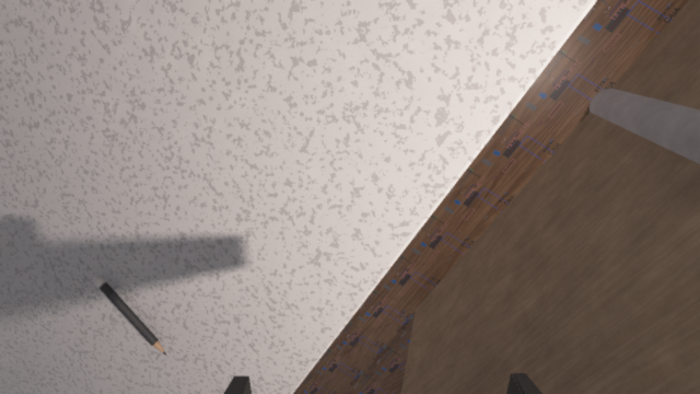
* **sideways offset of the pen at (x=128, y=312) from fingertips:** 0.210 m to the left
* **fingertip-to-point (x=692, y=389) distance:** 0.446 m
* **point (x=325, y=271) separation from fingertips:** 0.143 m
